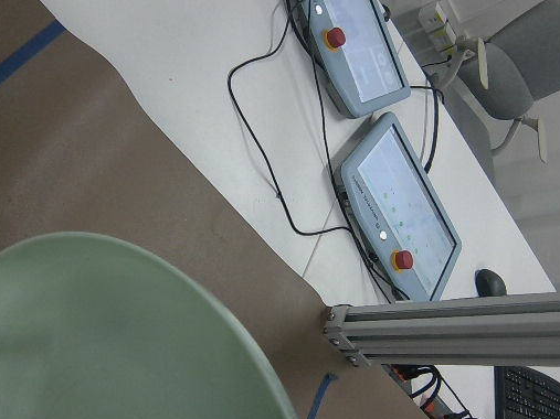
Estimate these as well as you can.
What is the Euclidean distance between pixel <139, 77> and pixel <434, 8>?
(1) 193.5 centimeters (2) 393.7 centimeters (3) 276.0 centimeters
(1) 193.5 centimeters

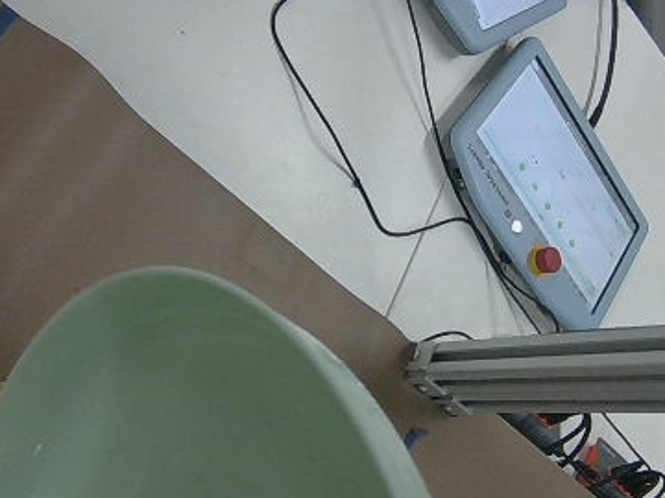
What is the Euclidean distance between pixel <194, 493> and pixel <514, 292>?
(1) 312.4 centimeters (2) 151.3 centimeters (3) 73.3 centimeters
(3) 73.3 centimeters

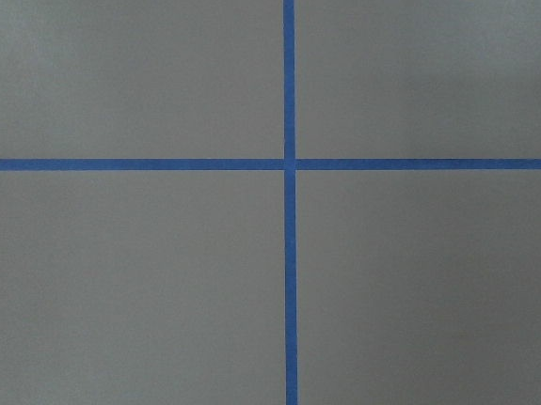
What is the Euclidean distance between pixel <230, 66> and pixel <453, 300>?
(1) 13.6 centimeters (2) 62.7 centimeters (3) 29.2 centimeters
(3) 29.2 centimeters

